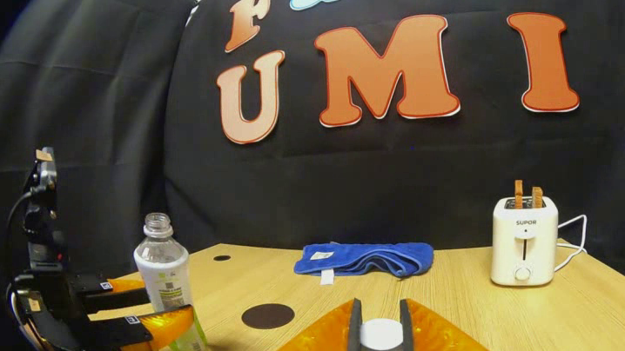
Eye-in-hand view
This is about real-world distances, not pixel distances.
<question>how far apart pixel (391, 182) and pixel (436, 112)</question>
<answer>Approximately 22.1 centimeters.</answer>
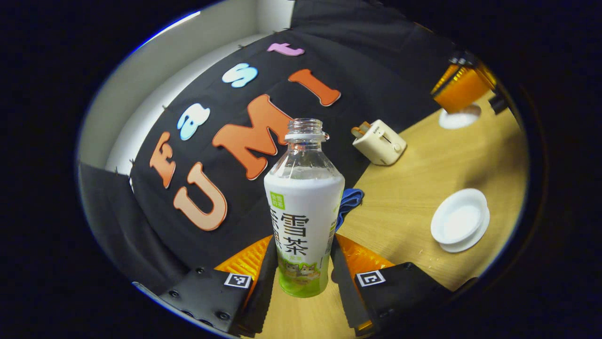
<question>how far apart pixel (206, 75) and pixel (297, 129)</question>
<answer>Approximately 83.3 centimeters.</answer>
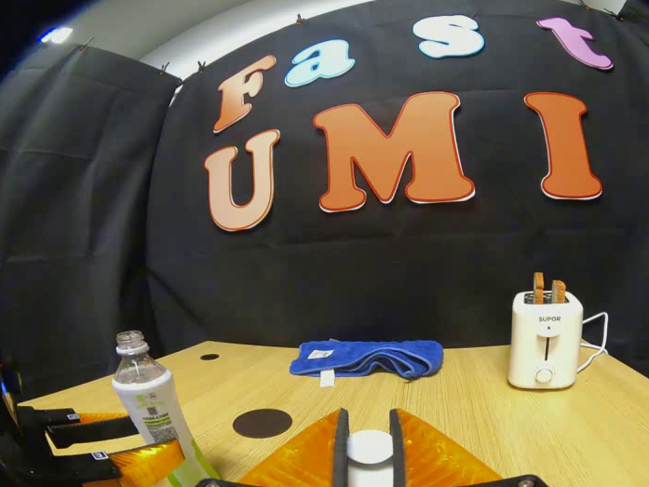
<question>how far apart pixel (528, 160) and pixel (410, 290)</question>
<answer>Approximately 42.4 centimeters.</answer>
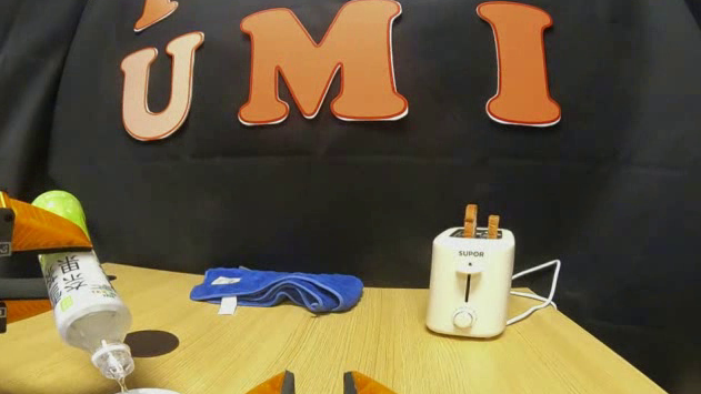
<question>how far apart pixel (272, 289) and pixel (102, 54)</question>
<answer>Approximately 98.6 centimeters.</answer>
